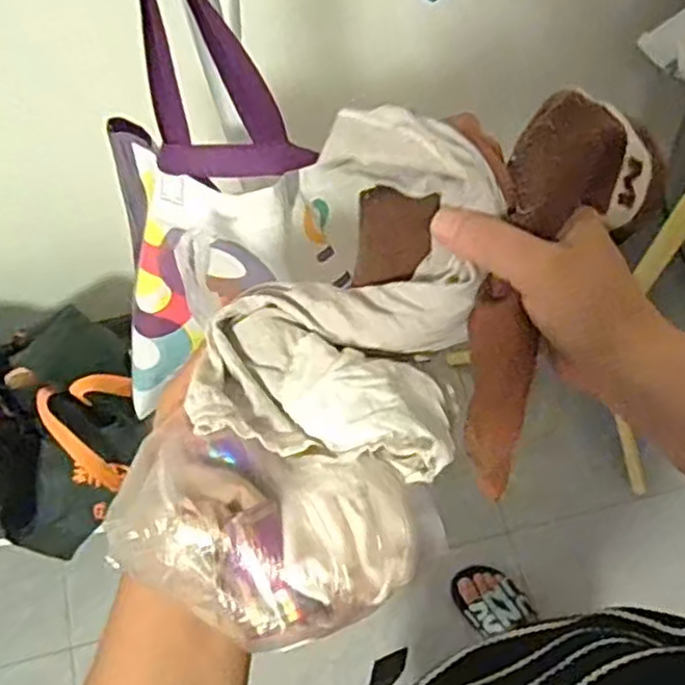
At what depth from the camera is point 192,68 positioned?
1.338 ft

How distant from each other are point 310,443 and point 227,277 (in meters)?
0.23

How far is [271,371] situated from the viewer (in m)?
0.34

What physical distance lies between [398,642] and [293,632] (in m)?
1.05

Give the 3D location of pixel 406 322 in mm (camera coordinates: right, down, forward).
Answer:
(32, -9, 356)

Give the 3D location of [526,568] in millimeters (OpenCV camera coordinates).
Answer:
(325, 396, 1286)

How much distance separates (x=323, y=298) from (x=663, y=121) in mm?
934

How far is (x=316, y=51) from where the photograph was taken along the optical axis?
976 mm

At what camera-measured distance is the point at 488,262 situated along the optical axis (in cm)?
33.7

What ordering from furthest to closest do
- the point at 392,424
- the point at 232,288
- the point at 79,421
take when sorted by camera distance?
the point at 79,421
the point at 232,288
the point at 392,424

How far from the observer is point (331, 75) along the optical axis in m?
1.00

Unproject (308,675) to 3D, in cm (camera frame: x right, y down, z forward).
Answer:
(-5.7, 57.9, 128.4)

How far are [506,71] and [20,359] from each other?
2.563 feet

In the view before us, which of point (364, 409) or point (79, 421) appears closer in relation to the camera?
point (364, 409)

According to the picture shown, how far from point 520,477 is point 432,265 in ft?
3.36

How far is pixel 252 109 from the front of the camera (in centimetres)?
43.7

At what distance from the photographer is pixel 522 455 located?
1310 mm

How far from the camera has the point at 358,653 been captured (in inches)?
50.20

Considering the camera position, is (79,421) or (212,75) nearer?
(212,75)

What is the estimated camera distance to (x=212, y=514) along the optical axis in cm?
31.3

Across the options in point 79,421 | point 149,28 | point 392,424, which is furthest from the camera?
point 79,421

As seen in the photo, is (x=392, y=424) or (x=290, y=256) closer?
(x=392, y=424)

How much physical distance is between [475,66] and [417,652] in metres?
0.95
